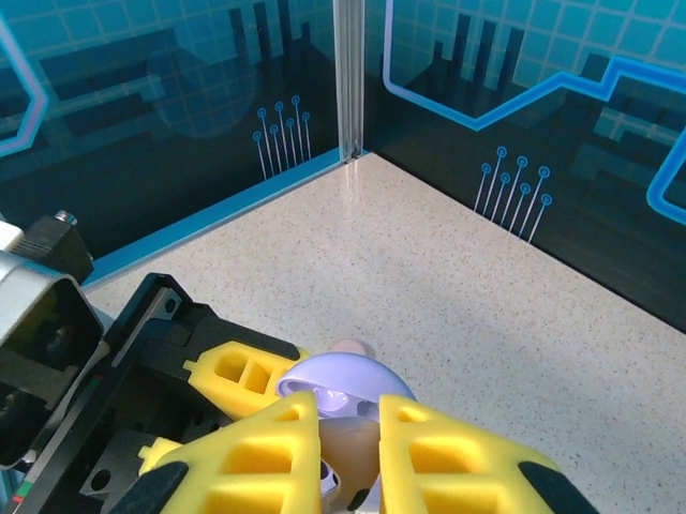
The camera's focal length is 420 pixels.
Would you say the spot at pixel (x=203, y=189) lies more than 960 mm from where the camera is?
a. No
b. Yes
a. No
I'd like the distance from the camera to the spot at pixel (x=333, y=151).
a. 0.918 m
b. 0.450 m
a. 0.918 m
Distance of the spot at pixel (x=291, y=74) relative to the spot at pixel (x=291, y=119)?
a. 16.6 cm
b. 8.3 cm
b. 8.3 cm
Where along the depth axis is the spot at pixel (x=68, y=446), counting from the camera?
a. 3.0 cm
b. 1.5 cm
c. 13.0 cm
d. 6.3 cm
c. 13.0 cm
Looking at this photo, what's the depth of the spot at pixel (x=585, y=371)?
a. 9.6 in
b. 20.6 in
b. 20.6 in
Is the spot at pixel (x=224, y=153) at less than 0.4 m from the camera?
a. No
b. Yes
a. No
